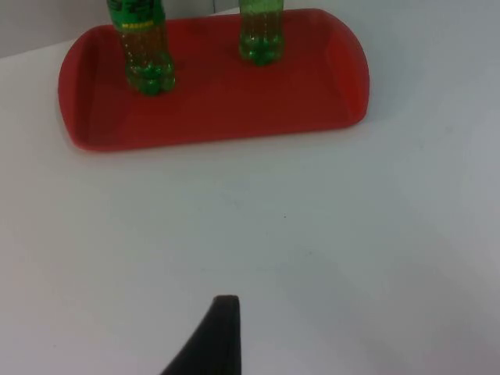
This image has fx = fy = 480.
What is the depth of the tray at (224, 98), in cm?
58.8
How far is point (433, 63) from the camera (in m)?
0.657
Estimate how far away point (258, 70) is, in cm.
64.3
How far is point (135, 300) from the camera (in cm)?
43.0
